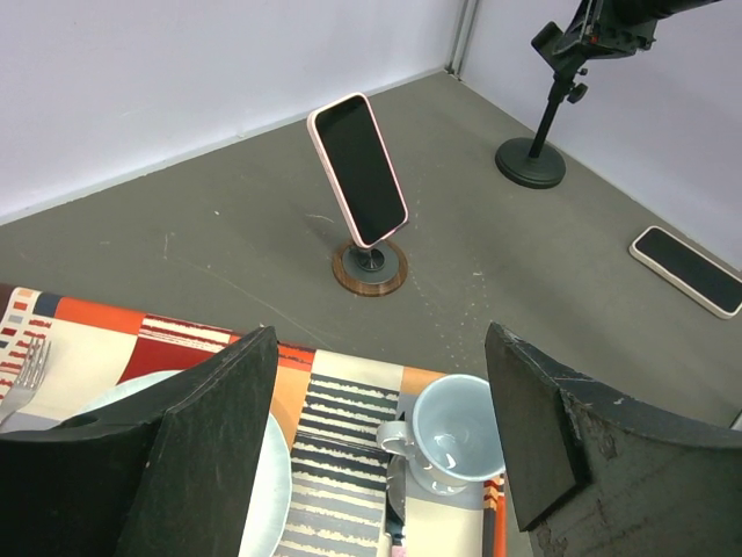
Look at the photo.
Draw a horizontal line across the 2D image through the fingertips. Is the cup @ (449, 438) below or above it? below
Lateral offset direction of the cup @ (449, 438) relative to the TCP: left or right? right
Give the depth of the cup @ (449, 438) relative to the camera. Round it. 42 cm
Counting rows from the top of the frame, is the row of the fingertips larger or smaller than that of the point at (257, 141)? larger
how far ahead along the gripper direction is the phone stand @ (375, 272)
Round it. 28 cm
